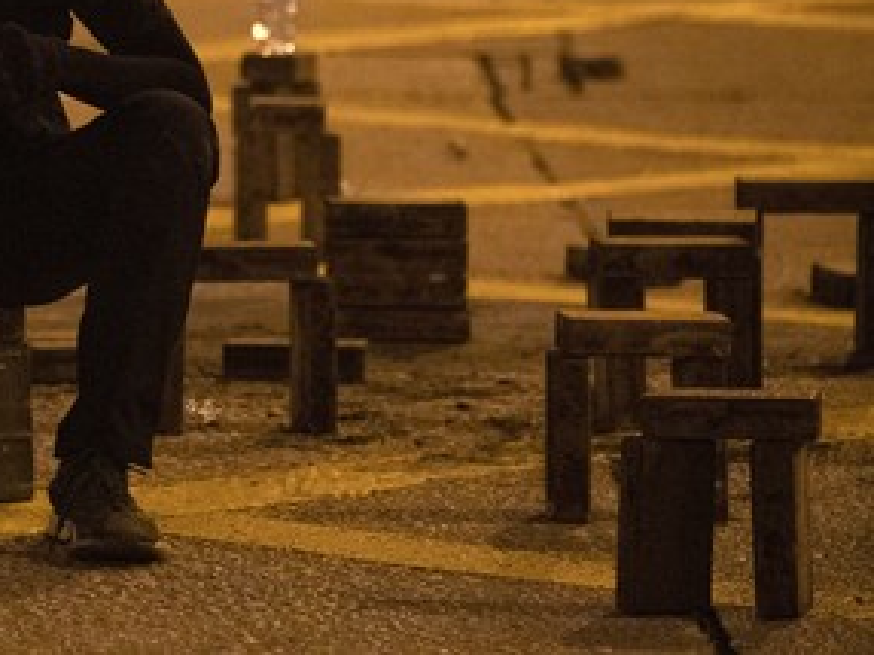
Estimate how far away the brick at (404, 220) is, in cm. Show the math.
Edge pixels: (324, 219), (468, 221)
Physical size ≈ 29.5 cm
Apparent size = √((468 − 324)² + (221 − 219)²) = 144 px
Focal length ≈ 9290 px
Distance = focal length × physical size / apparent size = 9290 × 29.5 / 144 = 1903.2 cm
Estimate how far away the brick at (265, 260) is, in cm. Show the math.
Edge pixels: (198, 262), (320, 262)
Physical size ≈ 22.2 cm
Apparent size = 320 − 198 = 122 px
Distance = focal length × physical size / apparent size = 9290 × 22.2 / 122 = 1690.5 cm
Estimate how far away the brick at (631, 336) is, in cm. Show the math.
Edge pixels: (553, 333), (731, 333)
Physical size ≈ 29.1 cm
Apparent size = 731 − 553 = 178 px
Distance = focal length × physical size / apparent size = 9290 × 29.1 / 178 = 1518.8 cm
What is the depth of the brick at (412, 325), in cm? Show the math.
Edge pixels: (338, 325), (471, 325)
Physical size ≈ 27.0 cm
Apparent size = 471 − 338 = 133 px
Distance = focal length × physical size / apparent size = 9290 × 27.0 / 133 = 1885.9 cm
